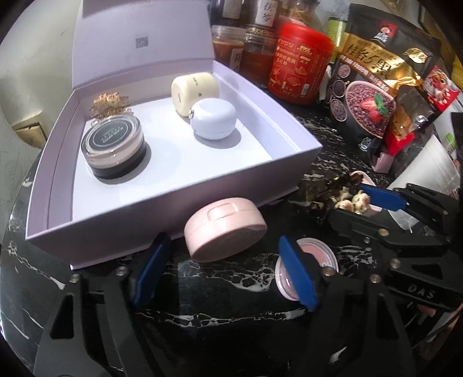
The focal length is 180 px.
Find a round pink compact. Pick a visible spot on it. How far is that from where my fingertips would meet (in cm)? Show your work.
Where the fingertips would meet: pixel (225, 232), depth ≈ 13.1 cm
Round pink compact: pixel (224, 228), depth ≈ 8.6 cm
Ahead = object depth - fingertip depth = 8.6 - 13.1 = -4.5 cm
Right of the fingertips ≈ -0.1 cm
Down from the fingertips ≈ -1.4 cm
Total distance = sqrt(ahead^2 + right^2 + down^2) = sqrt((-4.5)^2 + (-0.1)^2 + (-1.4)^2) = 4.7 cm
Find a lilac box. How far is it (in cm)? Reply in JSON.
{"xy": [86, 220], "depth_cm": 6.6}
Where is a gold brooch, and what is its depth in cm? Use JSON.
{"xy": [108, 103], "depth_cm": 16.5}
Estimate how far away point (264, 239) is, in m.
0.136
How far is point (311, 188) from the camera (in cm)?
17.6
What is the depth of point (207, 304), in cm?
10.2
